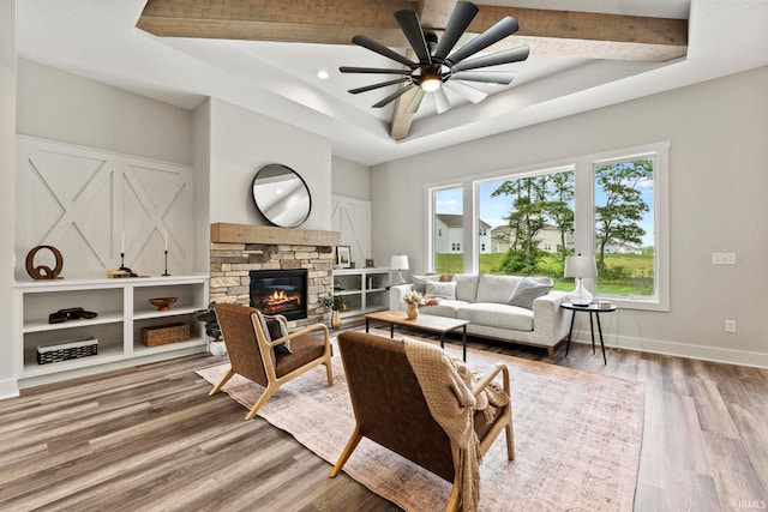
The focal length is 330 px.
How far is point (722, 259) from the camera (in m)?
3.722
